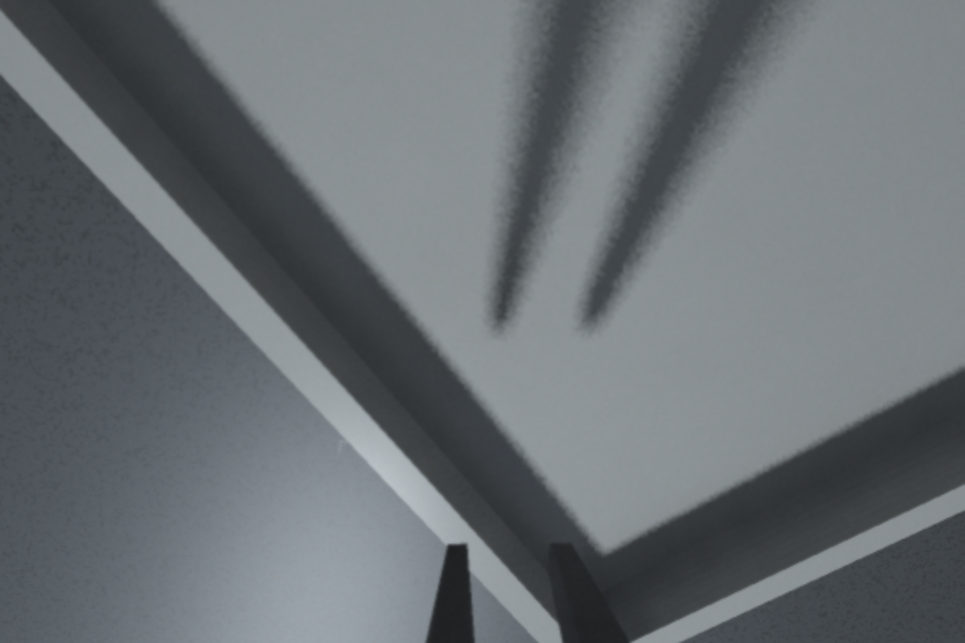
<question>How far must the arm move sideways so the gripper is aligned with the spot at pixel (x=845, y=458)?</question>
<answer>right: 9.4 cm</answer>
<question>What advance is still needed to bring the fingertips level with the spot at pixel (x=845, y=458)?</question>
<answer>3.3 cm</answer>
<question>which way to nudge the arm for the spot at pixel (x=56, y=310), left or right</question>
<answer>left</answer>
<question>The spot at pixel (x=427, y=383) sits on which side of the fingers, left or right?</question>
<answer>left</answer>
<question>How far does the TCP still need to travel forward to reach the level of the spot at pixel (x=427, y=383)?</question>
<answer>3.2 cm</answer>
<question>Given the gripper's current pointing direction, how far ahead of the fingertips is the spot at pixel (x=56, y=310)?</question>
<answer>3.5 cm</answer>
